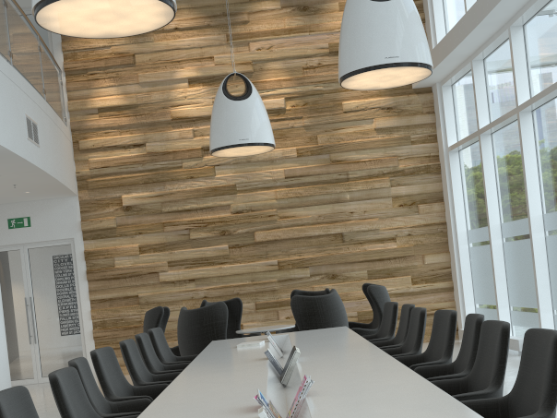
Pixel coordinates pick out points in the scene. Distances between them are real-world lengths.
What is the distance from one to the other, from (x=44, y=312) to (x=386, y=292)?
6.34 m

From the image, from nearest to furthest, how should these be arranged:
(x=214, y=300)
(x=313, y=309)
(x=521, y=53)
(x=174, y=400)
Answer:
(x=174, y=400), (x=313, y=309), (x=521, y=53), (x=214, y=300)

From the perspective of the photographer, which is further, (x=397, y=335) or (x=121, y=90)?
(x=121, y=90)

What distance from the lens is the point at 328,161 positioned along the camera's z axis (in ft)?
45.7

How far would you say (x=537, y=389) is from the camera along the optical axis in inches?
149

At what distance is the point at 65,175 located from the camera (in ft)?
42.1

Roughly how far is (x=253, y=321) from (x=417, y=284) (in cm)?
285

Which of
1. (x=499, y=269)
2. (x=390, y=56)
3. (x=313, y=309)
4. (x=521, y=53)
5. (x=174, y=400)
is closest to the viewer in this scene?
(x=174, y=400)

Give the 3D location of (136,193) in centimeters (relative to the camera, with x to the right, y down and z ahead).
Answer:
(-239, -26, 1398)

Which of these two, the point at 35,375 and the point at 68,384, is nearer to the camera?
the point at 68,384

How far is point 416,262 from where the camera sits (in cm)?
1374

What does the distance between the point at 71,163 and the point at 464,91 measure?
6477 mm

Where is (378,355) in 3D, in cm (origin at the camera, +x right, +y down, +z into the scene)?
(70, 103, 565)

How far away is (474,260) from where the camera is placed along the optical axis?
1320 centimetres

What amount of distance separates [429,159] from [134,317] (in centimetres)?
567

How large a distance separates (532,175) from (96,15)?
268 inches

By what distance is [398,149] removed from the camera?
13894mm

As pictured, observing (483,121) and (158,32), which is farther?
(158,32)

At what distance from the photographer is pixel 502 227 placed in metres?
11.9

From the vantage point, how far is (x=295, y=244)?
13835mm

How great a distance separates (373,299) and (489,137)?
10.6 feet

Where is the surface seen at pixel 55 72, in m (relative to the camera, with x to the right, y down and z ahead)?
(-3.57, -2.17, 13.49)

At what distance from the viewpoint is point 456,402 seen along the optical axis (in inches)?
136
